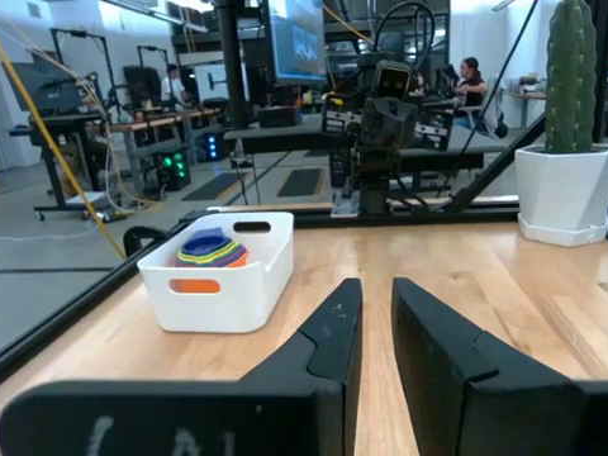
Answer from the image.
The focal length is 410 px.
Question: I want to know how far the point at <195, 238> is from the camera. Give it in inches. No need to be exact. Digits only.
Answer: 20

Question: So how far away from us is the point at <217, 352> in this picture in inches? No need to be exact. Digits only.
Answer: 17

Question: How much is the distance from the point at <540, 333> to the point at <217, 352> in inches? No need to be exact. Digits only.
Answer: 13

